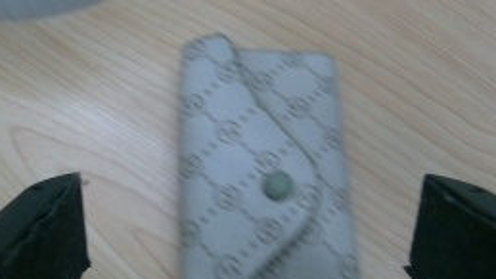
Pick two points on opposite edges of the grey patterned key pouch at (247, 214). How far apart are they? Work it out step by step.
Real size ~ 5.9 cm
Edges: (183, 216), (349, 213)
Apparent size = sqrt((349 - 183)**2 + (216 - 213)**2) = 166 px
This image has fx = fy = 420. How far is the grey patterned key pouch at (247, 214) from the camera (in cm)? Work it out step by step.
Depth = focal length * real size / apparent size = 420 * 5.9 / 166 = 14.9 cm
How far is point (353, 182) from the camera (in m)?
0.171
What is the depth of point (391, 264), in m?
0.161
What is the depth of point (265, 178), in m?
0.143
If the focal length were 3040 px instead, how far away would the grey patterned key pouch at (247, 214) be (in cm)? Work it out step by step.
Depth = focal length * real size / apparent size = 3040 * 5.9 / 166 = 108.0 cm
